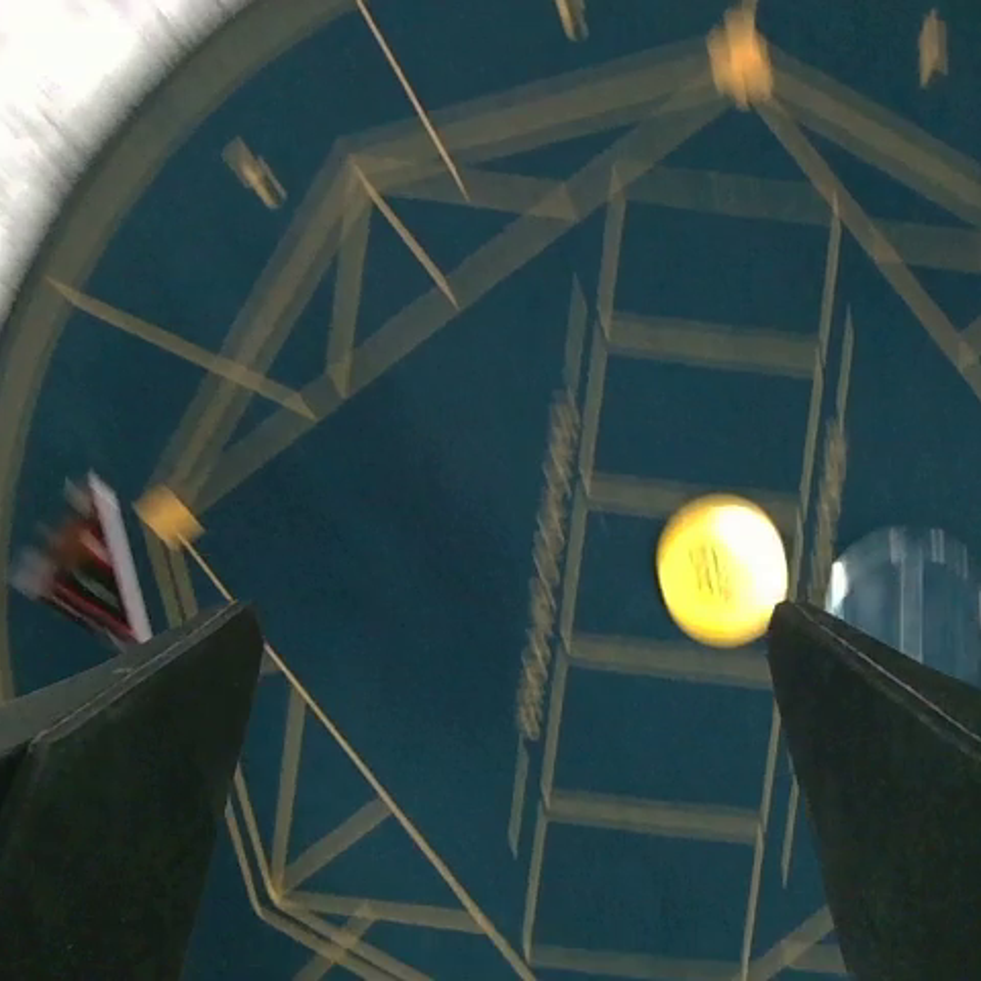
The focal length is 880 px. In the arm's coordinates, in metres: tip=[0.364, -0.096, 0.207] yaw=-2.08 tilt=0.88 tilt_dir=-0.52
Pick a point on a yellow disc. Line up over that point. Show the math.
Yellow disc: at (722, 550)
Where the gripper would land: (518, 549)
Error right in the image ≈ 0.080 m
Error up in the image ≈ 0.000 m
Image right, in the arm's axes = (cos(yaw), sin(yaw)) = (cos(-2.08), sin(-2.08)) = (-0.487, -0.873)
Image up, in the arm's axes = (-sin(yaw), cos(yaw)) = (0.873, -0.487)
Move = error right · image right + error up · image up = 0.080 · (-0.487, -0.873) + 0.000 · (0.873, -0.487) = (-0.039, -0.070) m
Goal = tip + move = (0.364, -0.096) + (-0.039, -0.070) = (0.325, -0.166) m
Length of the move = √((-0.039)² + (-0.070)²) = 0.080 m
Lined up before the move (within 0.02 m)? 0.080 ≥ 0.02, so no
